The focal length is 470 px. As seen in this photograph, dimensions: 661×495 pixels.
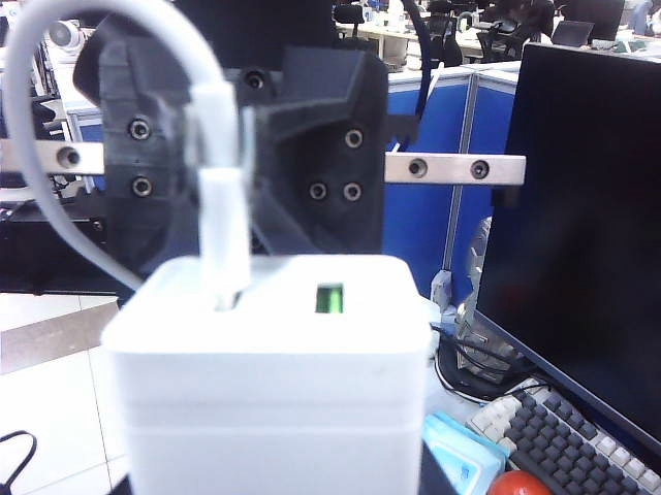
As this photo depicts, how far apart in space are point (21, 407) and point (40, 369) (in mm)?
186

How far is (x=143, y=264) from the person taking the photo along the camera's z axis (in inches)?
5.52

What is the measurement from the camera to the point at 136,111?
0.14m

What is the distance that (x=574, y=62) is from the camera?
1.454 feet

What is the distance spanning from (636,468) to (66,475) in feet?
4.88

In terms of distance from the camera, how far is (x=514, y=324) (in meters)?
0.60

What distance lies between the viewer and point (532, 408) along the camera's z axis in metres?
0.69

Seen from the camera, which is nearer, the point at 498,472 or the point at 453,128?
the point at 498,472

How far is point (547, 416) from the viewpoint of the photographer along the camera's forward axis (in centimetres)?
67.7

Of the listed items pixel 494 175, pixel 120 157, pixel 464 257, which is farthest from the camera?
pixel 464 257

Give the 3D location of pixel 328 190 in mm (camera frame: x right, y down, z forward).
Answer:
(-2, -17, 144)

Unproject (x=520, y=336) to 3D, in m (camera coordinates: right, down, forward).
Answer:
(0.235, 0.117, 0.603)

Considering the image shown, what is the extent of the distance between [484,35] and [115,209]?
292.9 cm

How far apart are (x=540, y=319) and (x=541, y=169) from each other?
0.591ft

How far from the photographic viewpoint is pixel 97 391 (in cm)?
169.0

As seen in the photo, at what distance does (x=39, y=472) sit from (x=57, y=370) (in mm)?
457

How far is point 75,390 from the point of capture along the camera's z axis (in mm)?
1696

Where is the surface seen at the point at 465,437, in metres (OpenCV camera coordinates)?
(0.177, 0.265, 0.649)

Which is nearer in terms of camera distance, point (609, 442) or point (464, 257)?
point (609, 442)

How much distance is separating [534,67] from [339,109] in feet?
1.42

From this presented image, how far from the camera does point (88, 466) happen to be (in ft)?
4.68

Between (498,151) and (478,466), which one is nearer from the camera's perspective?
(478,466)

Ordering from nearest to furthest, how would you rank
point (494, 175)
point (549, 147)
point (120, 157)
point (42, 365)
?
1. point (120, 157)
2. point (494, 175)
3. point (549, 147)
4. point (42, 365)
